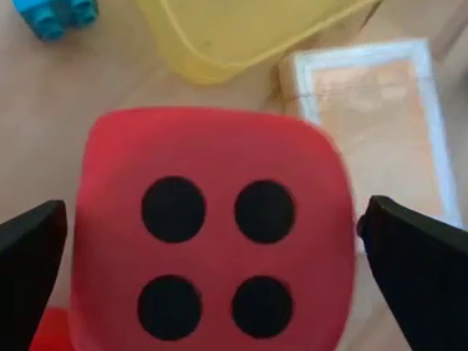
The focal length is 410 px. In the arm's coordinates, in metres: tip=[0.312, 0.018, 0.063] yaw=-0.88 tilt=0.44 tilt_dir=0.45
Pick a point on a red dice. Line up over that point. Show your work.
Red dice: at (215, 257)
Where the gripper would land: (213, 215)
Offset right in the picture ≈ -0.003 m
Offset up in the picture ≈ -0.008 m
Picture right, in the arm's axes = (cos(yaw), sin(yaw)) = (cos(-0.88), sin(-0.88)) = (0.637, -0.771)
Picture up, in the arm's axes = (-sin(yaw), cos(yaw)) = (0.771, 0.637)
Move = offset right * picture right + offset up * picture up = -0.003 * (0.637, -0.771) + (-0.008) * (0.771, 0.637) = (-0.008, -0.003) m
New position = tip + move = (0.312, 0.018) + (-0.008, -0.003) = (0.304, 0.015) m
Distance to move = sqrt((-0.008)^2 + (-0.003)^2) = 0.009 m
Lined up to begin with (within 0.02 m)? 0.009 < 0.02, so yes
